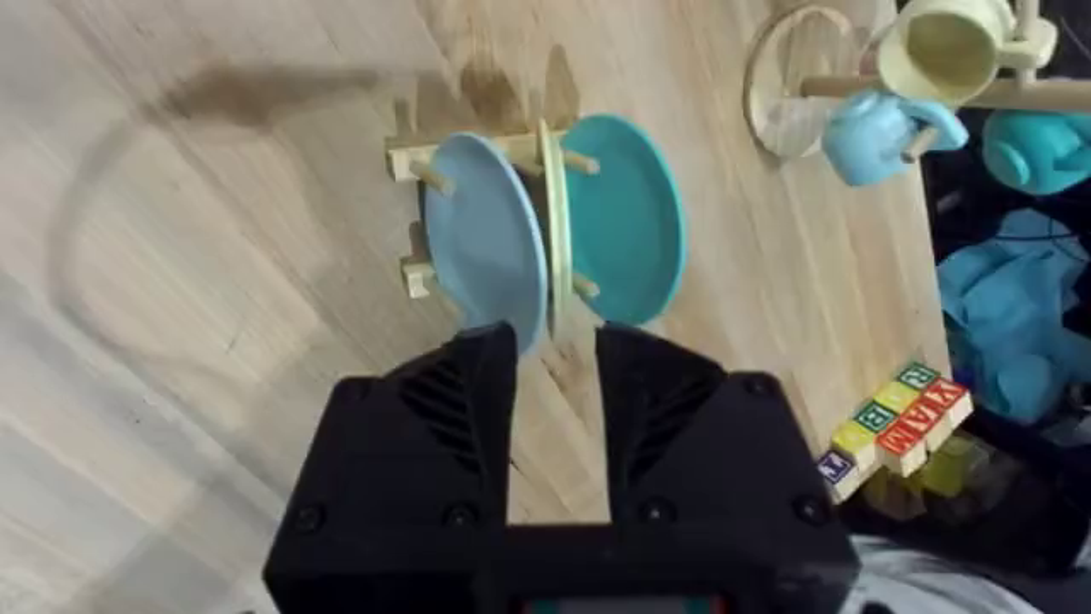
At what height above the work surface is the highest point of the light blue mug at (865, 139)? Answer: Its top is 0.136 metres up.
